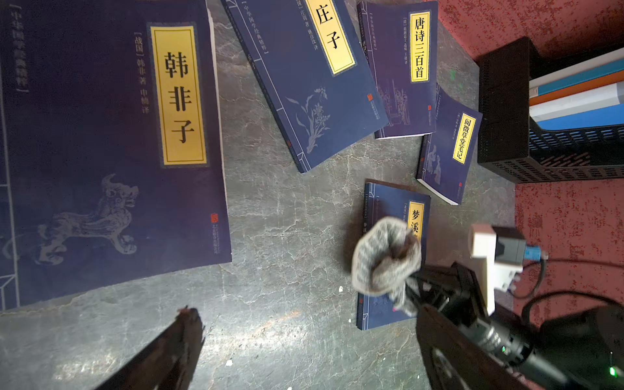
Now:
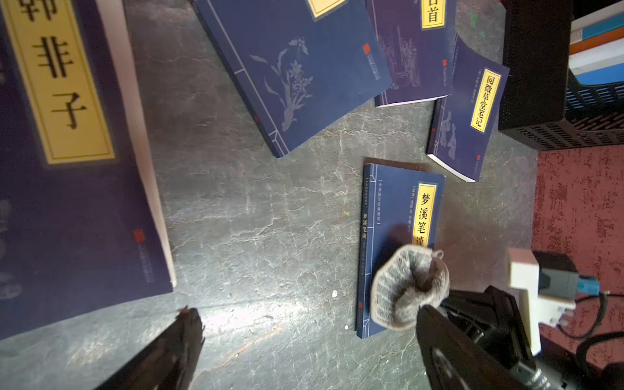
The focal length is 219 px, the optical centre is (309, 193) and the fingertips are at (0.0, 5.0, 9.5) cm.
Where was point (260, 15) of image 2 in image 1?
[295, 71]
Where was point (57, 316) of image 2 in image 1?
[154, 271]
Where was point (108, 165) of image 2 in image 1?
[201, 168]
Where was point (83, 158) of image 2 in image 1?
[186, 162]
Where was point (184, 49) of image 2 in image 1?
[243, 92]
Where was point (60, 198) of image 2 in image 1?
[168, 188]
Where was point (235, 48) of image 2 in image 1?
[277, 92]
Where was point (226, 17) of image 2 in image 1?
[273, 72]
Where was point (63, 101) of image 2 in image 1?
[180, 125]
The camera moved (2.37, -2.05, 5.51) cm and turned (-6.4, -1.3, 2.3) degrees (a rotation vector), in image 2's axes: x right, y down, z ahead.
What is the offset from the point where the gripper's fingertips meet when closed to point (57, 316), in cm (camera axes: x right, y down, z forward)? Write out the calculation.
In image 1: (154, 271)
Lens distortion: small
Corrected for the turn = (154, 271) rotated by (6.4, 1.3, -2.3) degrees = (169, 249)
Parallax in x = 169 - 57 = 112 px
Pixels from centre = 169 - 309 = -140 px
Depth = (focal length * move right - pixels from centre * move ahead) / parallax = (219 * 2.37 - (-140) * 5.51) / 112 = (519.03 - (-771.4)) / 112 = 1290.43 / 112 = 11.5 cm
Right of the camera: about -13.3 cm
Down from the camera: about 6.1 cm
Offset = (right, down, depth) - fingertips = (-13.3, 6.1, 11.5) - (0.0, 5.0, 9.5) = (-13.3, 1.1, 2.0) cm
Is that point where the fingertips would close? no
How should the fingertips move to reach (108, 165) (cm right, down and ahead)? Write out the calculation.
In image 1: (201, 168)
Lens distortion: small
Corrected for the turn = (201, 168) rotated by (6.4, 1.3, -2.3) degrees = (204, 148)
Parallax in x = 204 - 108 = 96 px
Pixels from centre = 204 - 309 = -105 px
Depth = (focal length * move right - pixels from centre * move ahead) / parallax = (219 * 2.37 - (-105) * 5.51) / 96 = (519.03 - (-578.55)) / 96 = 1097.58 / 96 = 11.4 cm
Right of the camera = (x - centre x) * depth / focal length = (108 - 309) * 11.4 / 219 = -10.5 cm
Down from the camera = (y - centre y) * depth / focal length = (165 - 193) * 11.4 / 219 = -1.5 cm
Offset = (right, down, depth) - fingertips = (-10.5, -1.5, 11.4) - (0.0, 5.0, 9.5) = (-10.5, -6.5, 1.9) cm
Is that point where the fingertips would close? no
